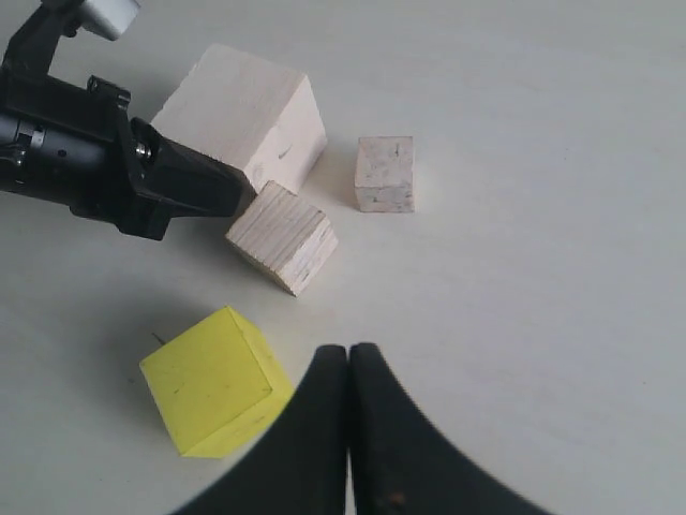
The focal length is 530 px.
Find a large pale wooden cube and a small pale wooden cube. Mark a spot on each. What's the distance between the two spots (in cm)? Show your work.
Large pale wooden cube: at (243, 109), depth ≈ 34.4 cm
Small pale wooden cube: at (384, 176), depth ≈ 35.3 cm
Gap across the image ≈ 10.1 cm
Depth gap = 35.3 - 34.4 = 0.9 cm
Distance = sqrt(gap across the image^2 + depth gap^2) = sqrt(10.1^2 + 0.9^2) = 10.1 cm
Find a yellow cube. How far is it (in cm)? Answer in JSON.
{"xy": [220, 386], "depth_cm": 29.5}
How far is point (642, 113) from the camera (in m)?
0.384
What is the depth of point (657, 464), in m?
0.296
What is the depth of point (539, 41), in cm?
42.3
